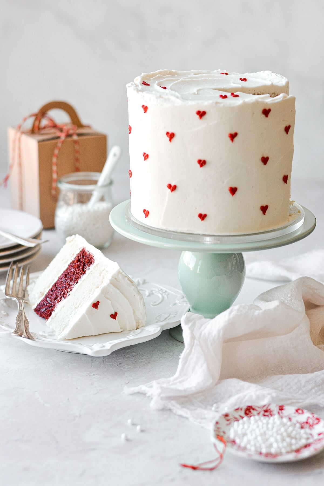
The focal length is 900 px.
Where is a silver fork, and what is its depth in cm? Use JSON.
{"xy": [20, 299], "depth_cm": 95.9}
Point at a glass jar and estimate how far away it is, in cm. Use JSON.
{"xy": [84, 209], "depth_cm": 121.9}
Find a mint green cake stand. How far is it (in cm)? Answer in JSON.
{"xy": [212, 256], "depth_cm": 93.8}
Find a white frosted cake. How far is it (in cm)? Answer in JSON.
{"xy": [210, 150], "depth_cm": 84.5}
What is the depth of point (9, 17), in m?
1.64
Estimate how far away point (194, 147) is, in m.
0.85
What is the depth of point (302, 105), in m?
1.60
